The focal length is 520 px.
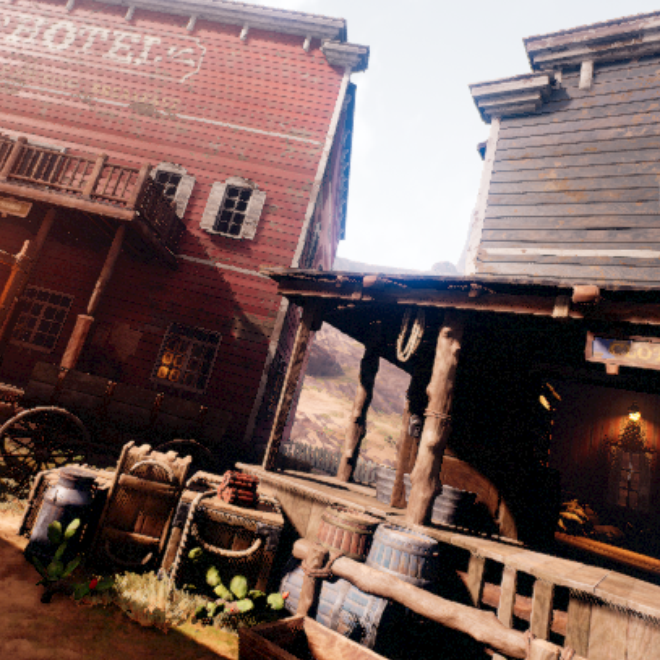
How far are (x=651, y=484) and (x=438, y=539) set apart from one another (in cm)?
1009

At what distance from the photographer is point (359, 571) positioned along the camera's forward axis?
12.6 feet

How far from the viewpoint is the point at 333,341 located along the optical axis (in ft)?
189

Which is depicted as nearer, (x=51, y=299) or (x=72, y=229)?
(x=72, y=229)

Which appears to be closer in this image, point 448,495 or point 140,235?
point 448,495

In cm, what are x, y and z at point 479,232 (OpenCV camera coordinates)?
(242, -163, 854)

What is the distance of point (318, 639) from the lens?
3.62 metres

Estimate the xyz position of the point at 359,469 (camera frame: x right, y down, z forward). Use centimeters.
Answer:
(134, 673, 2682)

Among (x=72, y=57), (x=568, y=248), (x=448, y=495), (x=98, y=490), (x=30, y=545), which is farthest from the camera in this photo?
(x=72, y=57)

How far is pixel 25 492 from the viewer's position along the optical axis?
21.3 ft

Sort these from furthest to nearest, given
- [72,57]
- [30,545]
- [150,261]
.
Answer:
[72,57] → [150,261] → [30,545]

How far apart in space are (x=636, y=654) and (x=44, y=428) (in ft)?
21.2

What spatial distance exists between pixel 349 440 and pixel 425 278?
155 inches

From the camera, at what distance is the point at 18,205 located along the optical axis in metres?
9.91

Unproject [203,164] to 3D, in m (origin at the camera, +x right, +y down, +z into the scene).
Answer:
(-3.48, -4.56, 13.58)

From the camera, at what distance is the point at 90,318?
9886 mm

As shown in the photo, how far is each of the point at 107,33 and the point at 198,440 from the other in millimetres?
13518

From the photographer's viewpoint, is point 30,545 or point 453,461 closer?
point 30,545

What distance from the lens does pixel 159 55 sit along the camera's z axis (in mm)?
14268

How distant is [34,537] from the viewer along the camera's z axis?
4677mm

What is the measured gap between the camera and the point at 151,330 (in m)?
12.7

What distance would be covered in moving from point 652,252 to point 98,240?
1175 centimetres

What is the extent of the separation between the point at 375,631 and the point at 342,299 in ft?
12.5
